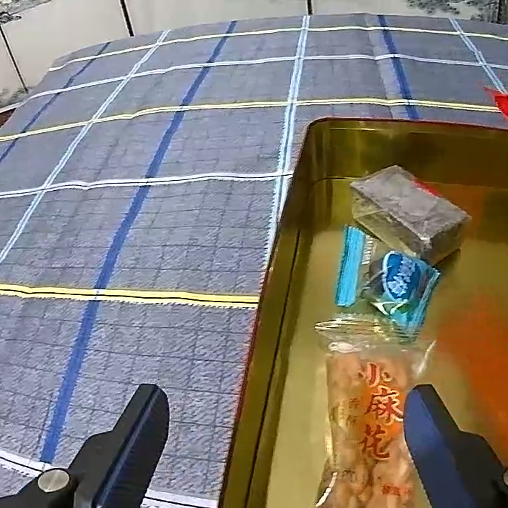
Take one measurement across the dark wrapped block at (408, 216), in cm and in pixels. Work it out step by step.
True span ≈ 6.6 cm
Opposite edges: (356, 180), (453, 247)
Span in the image = √((453 − 356)² + (247 − 180)²) = 118 px
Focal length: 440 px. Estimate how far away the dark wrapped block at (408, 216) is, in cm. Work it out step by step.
Depth = focal length × true span / span in the image = 440 × 6.6 / 118 = 24.6 cm
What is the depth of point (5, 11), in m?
0.97
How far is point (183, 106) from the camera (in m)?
0.39
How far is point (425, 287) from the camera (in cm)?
21.9
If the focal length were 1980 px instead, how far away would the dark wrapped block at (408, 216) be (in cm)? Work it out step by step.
Depth = focal length × true span / span in the image = 1980 × 6.6 / 118 = 110.7 cm
